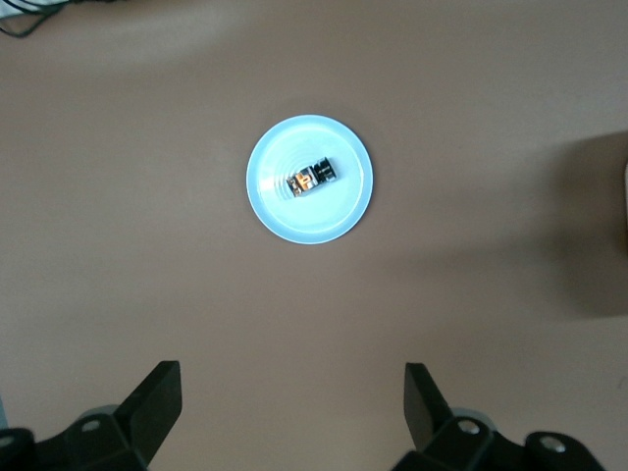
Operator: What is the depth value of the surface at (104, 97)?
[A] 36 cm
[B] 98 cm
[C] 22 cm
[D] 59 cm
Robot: [D] 59 cm
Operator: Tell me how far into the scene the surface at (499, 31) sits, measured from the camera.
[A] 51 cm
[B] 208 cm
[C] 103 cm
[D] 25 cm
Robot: [A] 51 cm
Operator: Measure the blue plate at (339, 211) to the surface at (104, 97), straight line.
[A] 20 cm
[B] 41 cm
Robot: [B] 41 cm
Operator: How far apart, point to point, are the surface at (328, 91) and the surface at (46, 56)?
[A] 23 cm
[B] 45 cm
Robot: [B] 45 cm
